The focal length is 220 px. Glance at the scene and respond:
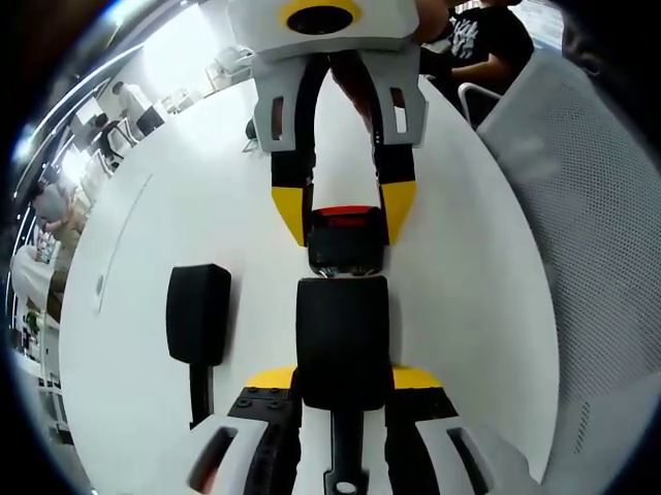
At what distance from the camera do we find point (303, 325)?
10.5 centimetres

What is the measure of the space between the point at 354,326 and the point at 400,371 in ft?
0.103

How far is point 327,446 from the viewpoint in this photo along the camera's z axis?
10.2cm

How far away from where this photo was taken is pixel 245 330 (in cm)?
13.9

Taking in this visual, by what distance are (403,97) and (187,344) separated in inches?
8.05

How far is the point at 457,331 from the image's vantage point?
0.122 meters

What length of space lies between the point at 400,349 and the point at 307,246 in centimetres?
8.9

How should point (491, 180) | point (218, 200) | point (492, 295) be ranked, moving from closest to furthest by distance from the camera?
point (492, 295), point (491, 180), point (218, 200)

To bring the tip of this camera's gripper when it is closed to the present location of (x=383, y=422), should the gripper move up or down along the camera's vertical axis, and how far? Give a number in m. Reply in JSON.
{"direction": "down", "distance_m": 0.040}

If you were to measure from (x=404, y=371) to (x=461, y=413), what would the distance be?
6.7 cm

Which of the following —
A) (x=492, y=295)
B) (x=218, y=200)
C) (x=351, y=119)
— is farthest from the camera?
(x=351, y=119)

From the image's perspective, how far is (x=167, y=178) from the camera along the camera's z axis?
0.245m

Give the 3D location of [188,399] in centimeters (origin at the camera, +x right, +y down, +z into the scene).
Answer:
(-12.3, 11.2, 11.9)

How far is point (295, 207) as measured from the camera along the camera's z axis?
0.447 feet

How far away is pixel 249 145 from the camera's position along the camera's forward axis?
23.2 cm

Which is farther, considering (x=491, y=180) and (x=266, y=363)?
(x=491, y=180)

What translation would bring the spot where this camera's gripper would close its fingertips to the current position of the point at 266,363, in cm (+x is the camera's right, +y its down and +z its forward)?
(-5.2, 0.9, 1.3)

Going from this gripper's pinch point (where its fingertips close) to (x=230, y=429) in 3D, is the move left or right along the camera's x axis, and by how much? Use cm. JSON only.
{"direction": "left", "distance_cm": 3.8}

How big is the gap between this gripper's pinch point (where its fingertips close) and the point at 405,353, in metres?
0.038

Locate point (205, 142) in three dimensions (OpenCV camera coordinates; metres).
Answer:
(-0.218, -0.193, 0.267)

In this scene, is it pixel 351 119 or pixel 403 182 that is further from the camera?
pixel 351 119

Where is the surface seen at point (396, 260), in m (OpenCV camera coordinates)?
(0.039, -0.001, 0.148)

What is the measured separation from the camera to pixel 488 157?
18.2 cm

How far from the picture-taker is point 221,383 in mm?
124

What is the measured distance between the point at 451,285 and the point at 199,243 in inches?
8.50

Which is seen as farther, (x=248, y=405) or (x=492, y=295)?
(x=492, y=295)

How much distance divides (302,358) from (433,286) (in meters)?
0.095
